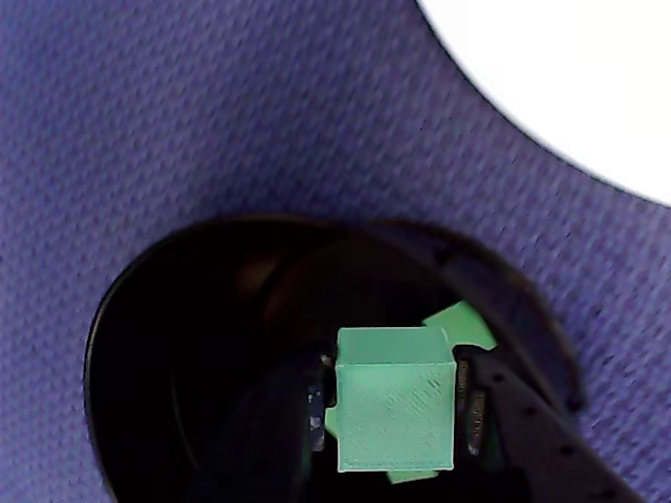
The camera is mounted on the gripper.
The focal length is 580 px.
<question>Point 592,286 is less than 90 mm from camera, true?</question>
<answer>nope</answer>
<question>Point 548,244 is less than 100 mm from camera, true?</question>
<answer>nope</answer>
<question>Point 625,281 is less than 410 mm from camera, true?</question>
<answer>yep</answer>
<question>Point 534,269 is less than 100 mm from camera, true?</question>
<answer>nope</answer>
